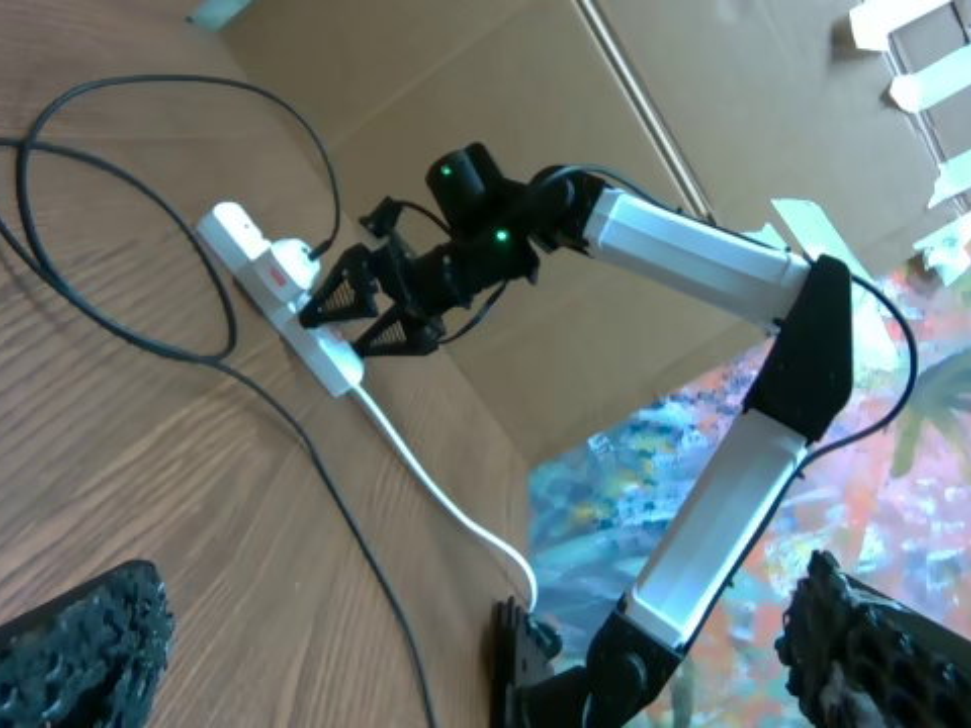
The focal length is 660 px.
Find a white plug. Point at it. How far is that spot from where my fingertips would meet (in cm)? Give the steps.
Where the fingertips would meet: pixel (484, 598), depth ≈ 9.5 cm
White plug: pixel (272, 265), depth ≈ 57.6 cm
Ahead = object depth − fingertip depth = 57.6 − 9.5 = 48.1 cm
Right of the fingertips ≈ -19.2 cm
Down from the fingertips ≈ -12.1 cm
Straight-line distance = √(ahead² + right² + down²) = √(48.1² + (-19.2)² + (-12.1)²) = 53.2 cm
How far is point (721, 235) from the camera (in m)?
0.53
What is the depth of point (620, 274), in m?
0.98
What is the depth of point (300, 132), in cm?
97.8
